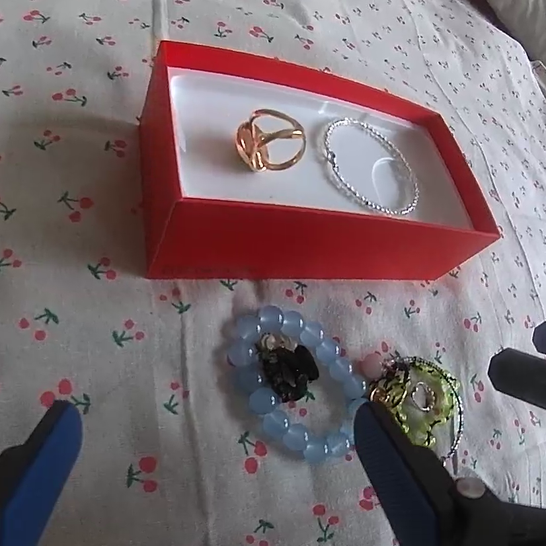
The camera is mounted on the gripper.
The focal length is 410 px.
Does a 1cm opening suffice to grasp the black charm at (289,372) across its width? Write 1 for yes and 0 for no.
0
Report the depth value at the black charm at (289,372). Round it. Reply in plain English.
The photo places the black charm at (289,372) at a depth of 17cm.
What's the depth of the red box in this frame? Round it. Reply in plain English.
Looking through the camera, the red box is about 14cm away.
